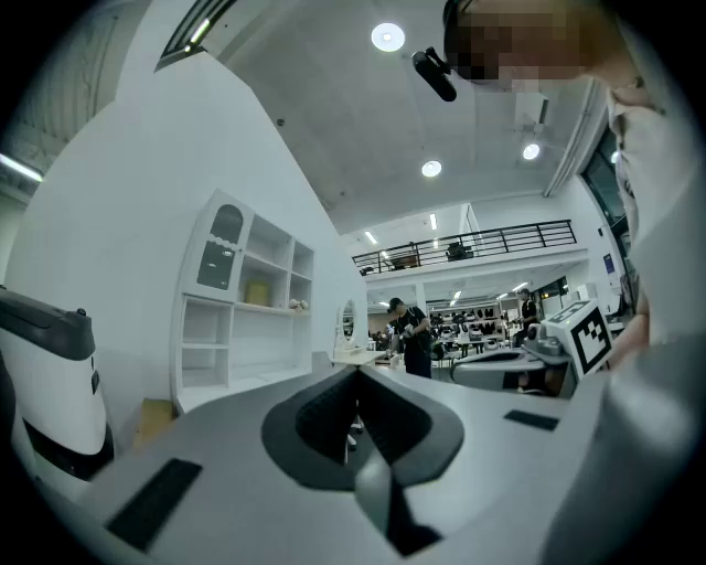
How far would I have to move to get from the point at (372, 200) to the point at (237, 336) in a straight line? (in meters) Approx. 5.033 meters
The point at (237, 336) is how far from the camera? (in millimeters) Approx. 1014 millimeters
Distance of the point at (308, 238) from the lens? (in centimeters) Approx. 183.0 centimeters
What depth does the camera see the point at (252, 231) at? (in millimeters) Approx. 1187 millimeters
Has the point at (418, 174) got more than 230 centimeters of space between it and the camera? Yep
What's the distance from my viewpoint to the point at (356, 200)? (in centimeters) Approx. 495.2 centimeters
